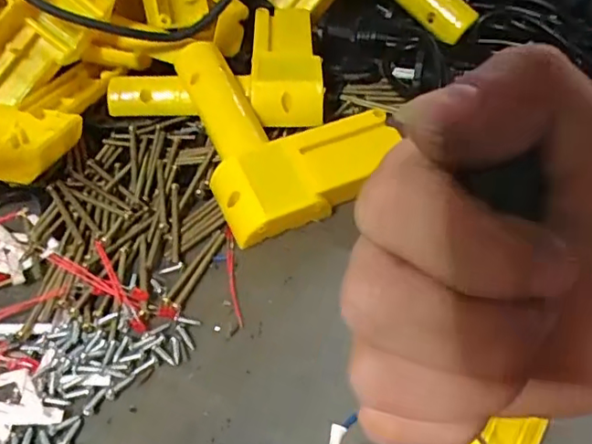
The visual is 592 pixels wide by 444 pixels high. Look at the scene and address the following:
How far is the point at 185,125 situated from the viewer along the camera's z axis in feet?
1.25

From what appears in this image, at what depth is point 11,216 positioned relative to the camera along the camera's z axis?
0.34 meters

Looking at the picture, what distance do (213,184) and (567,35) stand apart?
299 millimetres

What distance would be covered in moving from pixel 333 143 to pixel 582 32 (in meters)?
0.24

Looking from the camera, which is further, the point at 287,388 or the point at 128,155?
the point at 128,155

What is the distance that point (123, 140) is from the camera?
370 millimetres

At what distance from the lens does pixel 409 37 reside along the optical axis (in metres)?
0.42

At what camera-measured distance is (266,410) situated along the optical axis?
25.2 cm

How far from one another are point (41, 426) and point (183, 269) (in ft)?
0.34

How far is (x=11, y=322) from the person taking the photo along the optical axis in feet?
0.94

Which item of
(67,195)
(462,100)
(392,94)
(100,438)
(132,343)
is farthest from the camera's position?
(392,94)

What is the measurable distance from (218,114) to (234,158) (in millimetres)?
44

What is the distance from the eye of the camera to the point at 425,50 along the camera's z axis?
41.1 cm

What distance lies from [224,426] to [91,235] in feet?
0.45

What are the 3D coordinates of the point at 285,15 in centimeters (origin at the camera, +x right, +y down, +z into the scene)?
(-0.8, -15.4, 42.0)

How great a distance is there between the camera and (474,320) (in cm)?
10.8

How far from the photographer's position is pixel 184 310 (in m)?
0.29

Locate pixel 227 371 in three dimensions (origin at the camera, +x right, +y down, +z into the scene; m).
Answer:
(-0.033, 0.071, 0.266)

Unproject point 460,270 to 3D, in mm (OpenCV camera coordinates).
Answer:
(31, 9, 106)

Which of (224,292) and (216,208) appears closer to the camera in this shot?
(224,292)

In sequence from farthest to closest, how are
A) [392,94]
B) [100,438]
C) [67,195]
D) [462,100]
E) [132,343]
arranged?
1. [392,94]
2. [67,195]
3. [132,343]
4. [100,438]
5. [462,100]

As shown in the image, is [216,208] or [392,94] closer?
[216,208]

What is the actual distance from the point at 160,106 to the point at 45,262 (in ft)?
0.43
